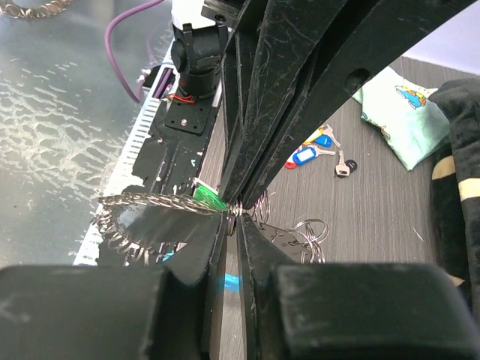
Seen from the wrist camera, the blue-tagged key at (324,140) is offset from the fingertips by 0.164 m right.
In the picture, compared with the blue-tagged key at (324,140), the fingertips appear lower.
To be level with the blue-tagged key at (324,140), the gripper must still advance 0.324 m.
